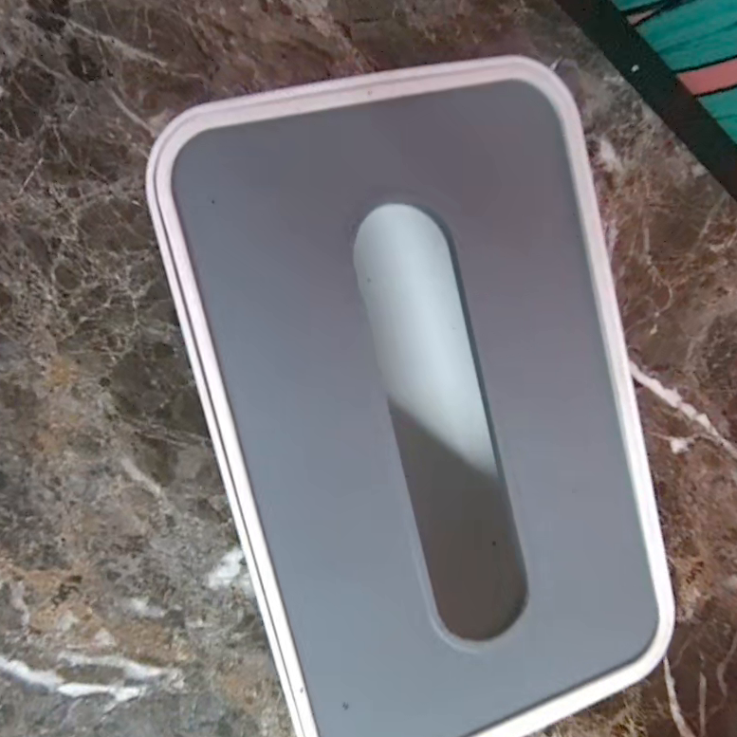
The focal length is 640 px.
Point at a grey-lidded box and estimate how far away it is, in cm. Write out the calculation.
Pixel: (378, 223)
Opposite edges: (221, 469), (628, 364)
Apparent size = sqrt((628 - 221)^2 + (469 - 364)^2) = 420 px
True size ≈ 12.4 cm
Depth = focal length * true size / apparent size = 640 * 12.4 / 420 = 18.9 cm
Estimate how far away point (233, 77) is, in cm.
21.8
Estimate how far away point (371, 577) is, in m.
0.178
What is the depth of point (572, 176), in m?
0.188
